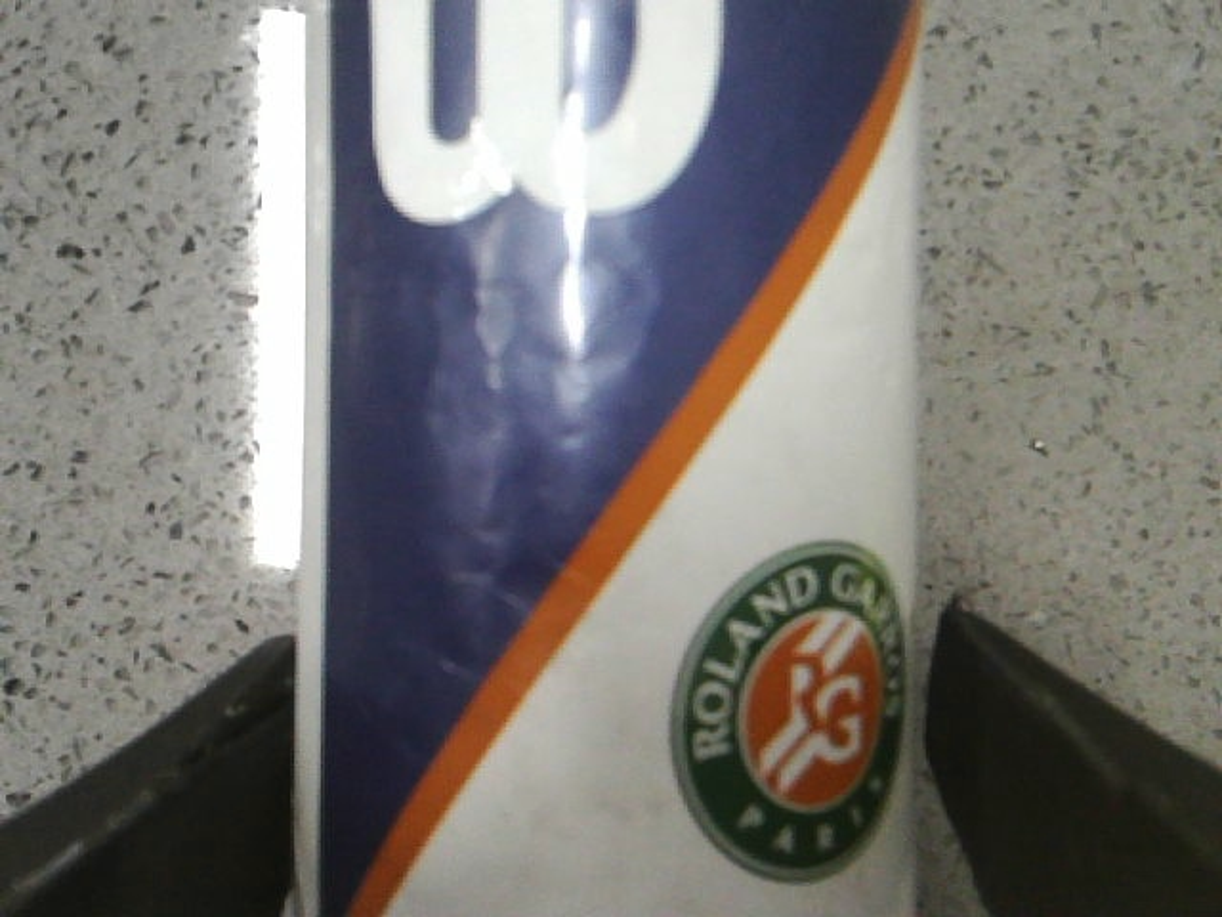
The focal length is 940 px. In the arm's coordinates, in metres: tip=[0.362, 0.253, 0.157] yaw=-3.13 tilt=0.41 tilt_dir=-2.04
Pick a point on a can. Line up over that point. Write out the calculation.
Can: pixel (608, 558)
Spot straight below the gripper: (629, 694)
Offset right in the image ≈ -0.009 m
Offset up in the image ≈ 0.022 m
Image right, in the arm's axes = (cos(yaw), sin(yaw)) = (cos(-3.13), sin(-3.13)) = (-1.000, -0.012)
Image up, in the arm's axes = (-sin(yaw), cos(yaw)) = (0.012, -1.000)
Move = offset right · image right + offset up · image up = -0.009 · (-1.000, -0.012) + 0.022 · (0.012, -1.000) = (0.009, -0.022) m
Goal = tip + move = (0.362, 0.253) + (0.009, -0.022) = (0.371, 0.231) m
Distance to move = √(0.009² + (-0.022)²) = 0.024 m
Lined up already (within 0.02 m)? 0.024 ≥ 0.02, so no
